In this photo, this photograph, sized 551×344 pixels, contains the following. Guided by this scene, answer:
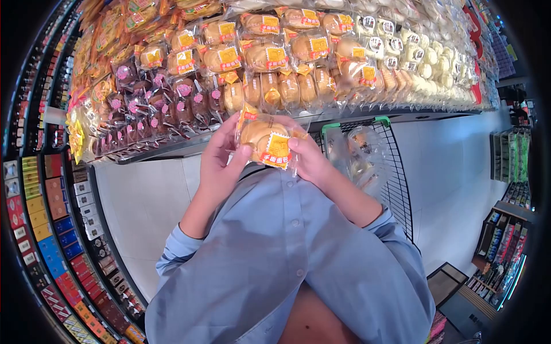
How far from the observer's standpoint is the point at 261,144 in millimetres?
267

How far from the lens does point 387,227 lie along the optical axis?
304 millimetres

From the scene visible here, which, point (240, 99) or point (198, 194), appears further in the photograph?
point (240, 99)

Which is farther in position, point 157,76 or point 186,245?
point 157,76

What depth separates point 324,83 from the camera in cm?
38.6

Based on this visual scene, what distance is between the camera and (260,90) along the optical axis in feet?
1.310

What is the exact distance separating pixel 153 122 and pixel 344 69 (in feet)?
1.615

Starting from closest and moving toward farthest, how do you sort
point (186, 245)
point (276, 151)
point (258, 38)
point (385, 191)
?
1. point (276, 151)
2. point (186, 245)
3. point (258, 38)
4. point (385, 191)

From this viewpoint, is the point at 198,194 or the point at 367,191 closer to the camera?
the point at 198,194

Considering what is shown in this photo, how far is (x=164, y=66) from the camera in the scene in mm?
344

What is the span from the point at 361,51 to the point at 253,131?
337 millimetres

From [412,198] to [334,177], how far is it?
2.111 metres

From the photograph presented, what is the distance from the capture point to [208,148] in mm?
263

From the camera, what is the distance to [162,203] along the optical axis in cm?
156.4

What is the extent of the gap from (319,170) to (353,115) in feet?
1.637

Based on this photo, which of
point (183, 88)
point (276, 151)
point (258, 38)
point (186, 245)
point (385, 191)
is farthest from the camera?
point (385, 191)

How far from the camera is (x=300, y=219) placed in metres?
0.272

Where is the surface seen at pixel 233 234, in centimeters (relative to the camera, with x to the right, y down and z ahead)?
(-6.3, 10.3, 26.0)

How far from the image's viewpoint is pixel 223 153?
279mm

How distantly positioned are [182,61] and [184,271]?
16.92 inches

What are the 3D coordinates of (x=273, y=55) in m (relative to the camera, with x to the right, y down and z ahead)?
(0.000, -0.241, 0.323)

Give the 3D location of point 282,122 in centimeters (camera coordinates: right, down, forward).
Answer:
(1.7, -8.3, 31.1)

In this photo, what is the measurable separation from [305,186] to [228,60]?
0.321 metres
